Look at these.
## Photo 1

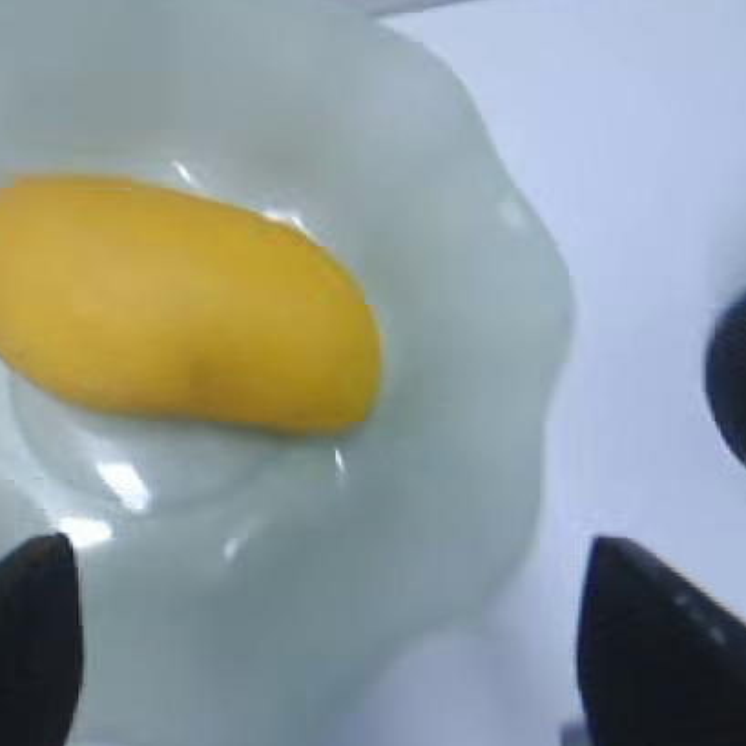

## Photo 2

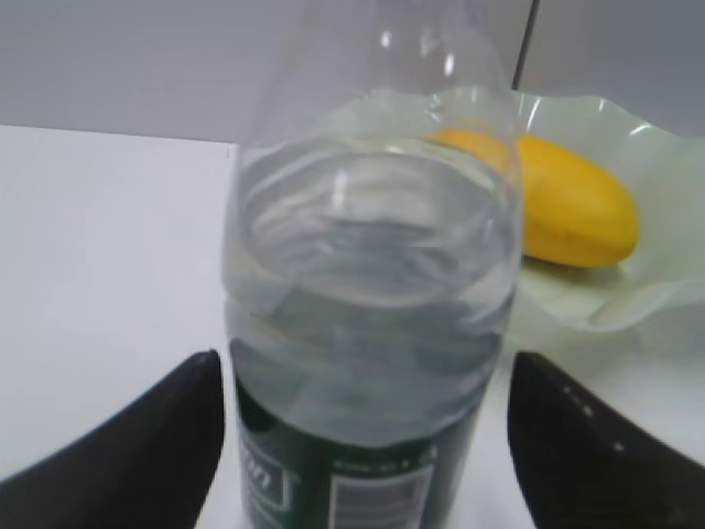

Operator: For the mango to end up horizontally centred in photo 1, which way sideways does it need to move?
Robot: right
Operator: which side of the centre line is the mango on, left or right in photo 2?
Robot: right
